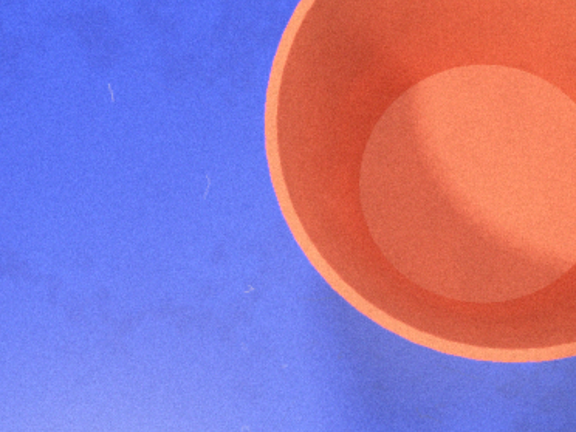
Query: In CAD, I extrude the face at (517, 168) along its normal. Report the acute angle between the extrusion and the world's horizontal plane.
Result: 90°.
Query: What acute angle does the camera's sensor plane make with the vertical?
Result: 79°.
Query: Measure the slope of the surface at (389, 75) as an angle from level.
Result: 79°.
